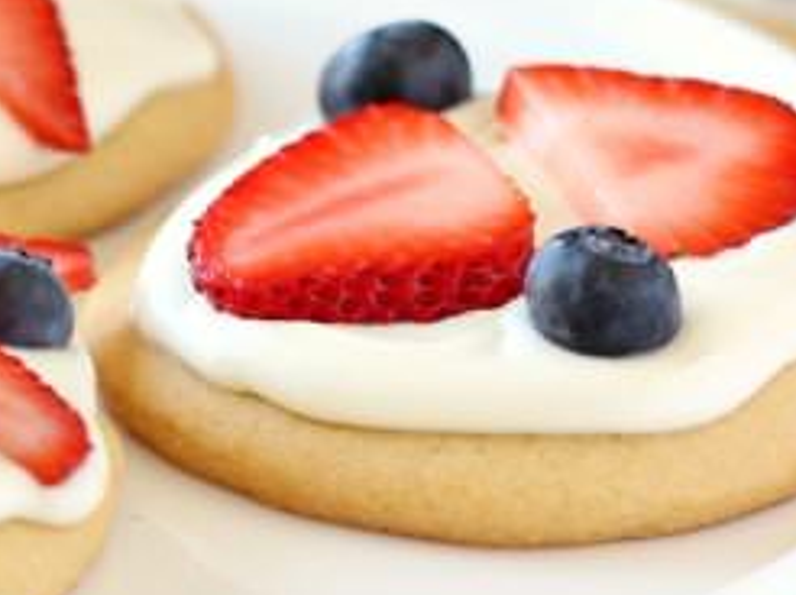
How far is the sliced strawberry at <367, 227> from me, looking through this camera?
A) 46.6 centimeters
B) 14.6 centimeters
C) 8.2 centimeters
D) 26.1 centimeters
A)
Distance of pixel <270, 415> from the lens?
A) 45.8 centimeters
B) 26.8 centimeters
A)
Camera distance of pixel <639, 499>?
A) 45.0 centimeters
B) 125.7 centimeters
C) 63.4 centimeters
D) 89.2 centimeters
A)
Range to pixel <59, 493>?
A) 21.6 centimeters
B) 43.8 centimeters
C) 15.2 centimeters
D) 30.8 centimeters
B)
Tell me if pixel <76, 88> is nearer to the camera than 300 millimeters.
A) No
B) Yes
A)
